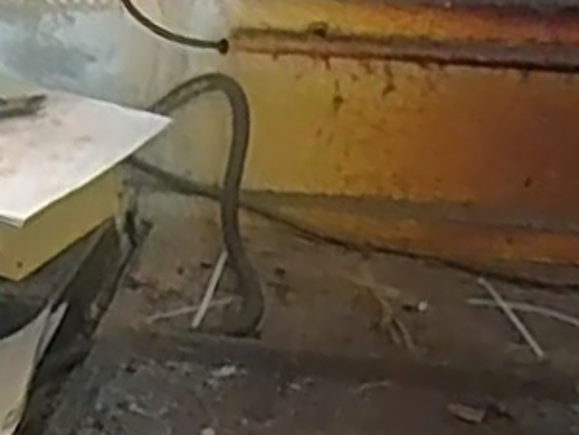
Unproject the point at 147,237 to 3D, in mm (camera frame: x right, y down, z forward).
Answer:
(-142, 20, 1141)

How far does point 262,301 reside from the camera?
104.8cm

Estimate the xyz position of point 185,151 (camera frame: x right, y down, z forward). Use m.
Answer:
(-0.105, -0.067, 1.160)

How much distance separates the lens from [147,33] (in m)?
1.107

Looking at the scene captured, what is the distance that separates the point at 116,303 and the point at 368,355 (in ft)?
0.801

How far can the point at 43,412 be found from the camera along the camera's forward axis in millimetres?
911

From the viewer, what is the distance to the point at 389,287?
3.495 ft

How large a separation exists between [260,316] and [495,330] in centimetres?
20.3

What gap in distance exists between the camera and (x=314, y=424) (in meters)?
0.886

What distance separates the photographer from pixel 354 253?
1.110 m

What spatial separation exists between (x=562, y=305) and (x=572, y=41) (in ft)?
0.746

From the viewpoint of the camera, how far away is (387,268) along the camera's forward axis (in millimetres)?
1089

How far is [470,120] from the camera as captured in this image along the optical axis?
1088 mm

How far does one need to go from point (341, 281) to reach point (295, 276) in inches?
1.70

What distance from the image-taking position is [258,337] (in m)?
1.003

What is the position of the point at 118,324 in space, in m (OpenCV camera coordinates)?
(-0.153, 0.096, 1.017)

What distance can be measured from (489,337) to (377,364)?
107 millimetres
